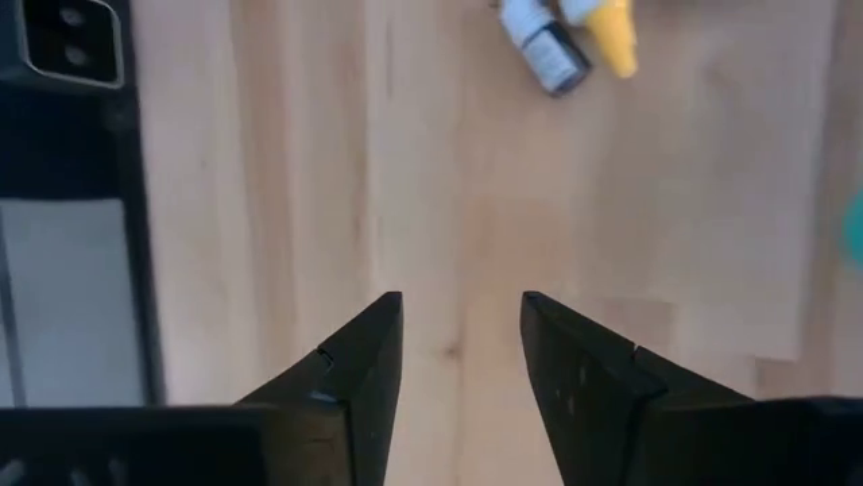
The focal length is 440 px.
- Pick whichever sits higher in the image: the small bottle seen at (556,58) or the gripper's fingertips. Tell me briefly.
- The small bottle seen at (556,58) is higher in the image.
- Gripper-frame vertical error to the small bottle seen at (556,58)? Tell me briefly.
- Move the gripper 6.3 cm up.
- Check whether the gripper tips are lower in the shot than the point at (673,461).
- No.
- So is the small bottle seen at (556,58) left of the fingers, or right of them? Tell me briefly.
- The small bottle seen at (556,58)? right.
